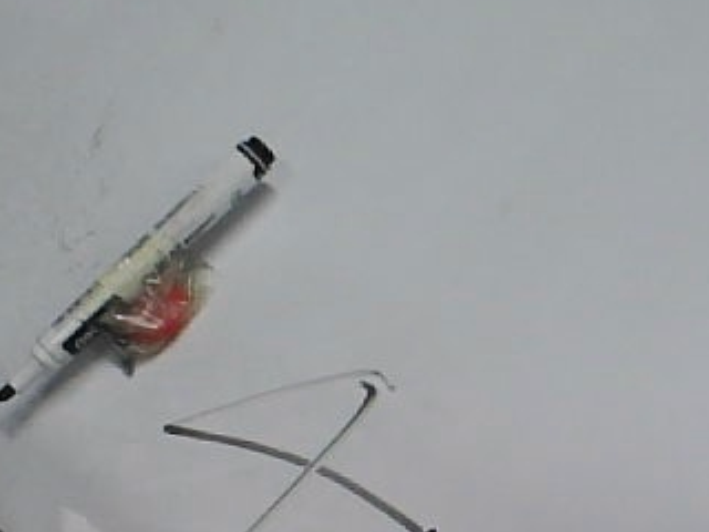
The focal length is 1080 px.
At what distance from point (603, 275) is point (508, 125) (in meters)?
0.077

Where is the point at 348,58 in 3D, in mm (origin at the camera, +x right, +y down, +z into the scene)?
(-2, -86, 457)

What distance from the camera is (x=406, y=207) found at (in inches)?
16.14

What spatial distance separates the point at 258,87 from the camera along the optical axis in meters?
0.468

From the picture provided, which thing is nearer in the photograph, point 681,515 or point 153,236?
point 681,515

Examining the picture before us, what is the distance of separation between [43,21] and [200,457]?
25.9 cm

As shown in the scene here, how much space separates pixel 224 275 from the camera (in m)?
0.426

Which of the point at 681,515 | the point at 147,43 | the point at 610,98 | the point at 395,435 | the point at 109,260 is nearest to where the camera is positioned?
the point at 681,515

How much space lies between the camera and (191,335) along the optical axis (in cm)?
41.7

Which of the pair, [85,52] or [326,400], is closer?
[326,400]

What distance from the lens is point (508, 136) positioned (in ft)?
1.338

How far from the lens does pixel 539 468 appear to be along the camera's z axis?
1.119 ft

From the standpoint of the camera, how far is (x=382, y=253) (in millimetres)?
404

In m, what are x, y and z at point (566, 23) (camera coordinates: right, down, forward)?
(0.082, -0.093, 0.424)

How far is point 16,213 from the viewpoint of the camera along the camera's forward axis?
0.484 metres

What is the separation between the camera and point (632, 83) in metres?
0.399

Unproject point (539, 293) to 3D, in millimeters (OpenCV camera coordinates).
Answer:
(64, 10, 371)

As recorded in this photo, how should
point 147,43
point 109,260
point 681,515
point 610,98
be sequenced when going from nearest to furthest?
point 681,515 < point 610,98 < point 109,260 < point 147,43

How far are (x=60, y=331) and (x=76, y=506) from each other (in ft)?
0.219

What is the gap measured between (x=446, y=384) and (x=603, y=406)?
0.054m

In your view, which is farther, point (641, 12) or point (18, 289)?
point (18, 289)

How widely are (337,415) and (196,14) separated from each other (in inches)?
8.62

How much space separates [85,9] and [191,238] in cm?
16.4
